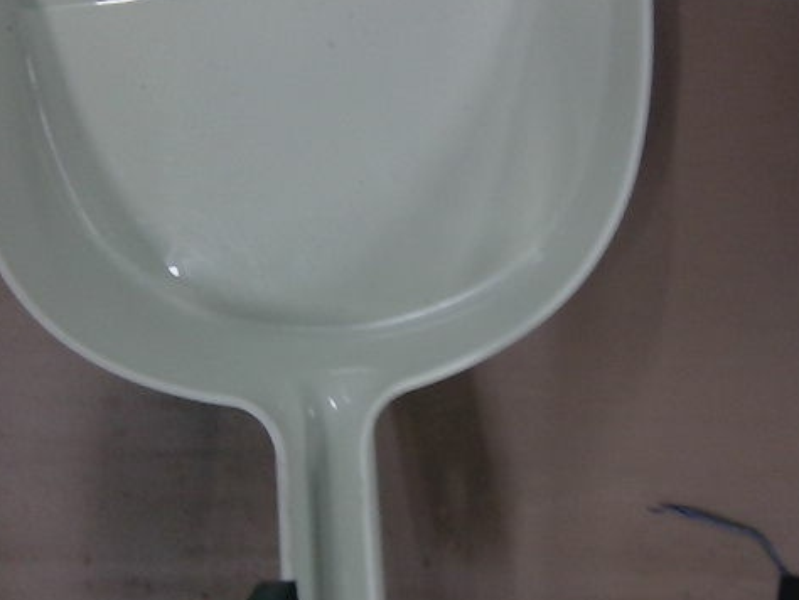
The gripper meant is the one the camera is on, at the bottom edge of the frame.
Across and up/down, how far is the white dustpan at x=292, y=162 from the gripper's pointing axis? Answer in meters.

Move 0.082 meters left and 0.099 meters up.

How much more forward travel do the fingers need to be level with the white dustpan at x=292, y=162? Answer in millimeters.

145 millimeters or so.

